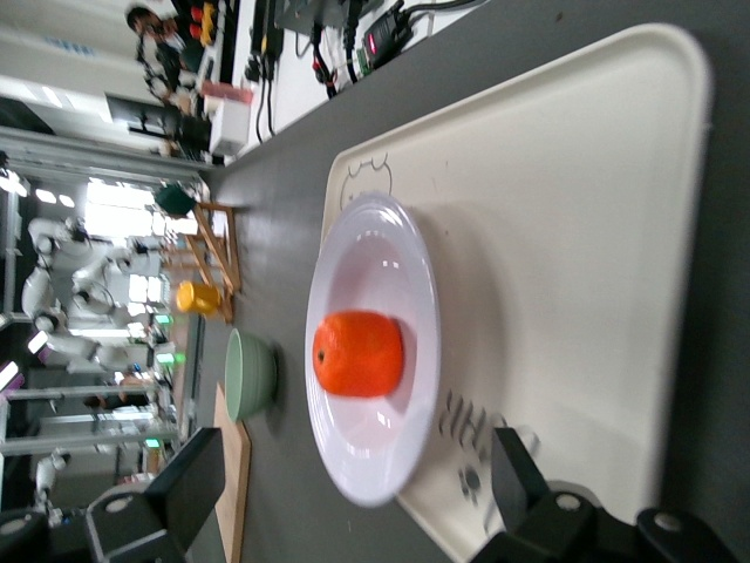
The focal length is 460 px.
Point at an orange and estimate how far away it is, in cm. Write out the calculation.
Location: (358, 353)
Endpoints: (312, 354), (403, 354)
Span in the image = 403 − 312 = 91 px
Real span ≈ 6.7 cm
Depth = focal length × real span ÷ span in the image = 460 × 6.7 ÷ 91 = 33.9 cm
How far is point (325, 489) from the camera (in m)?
0.47
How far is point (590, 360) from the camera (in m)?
0.20
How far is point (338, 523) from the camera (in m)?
0.43
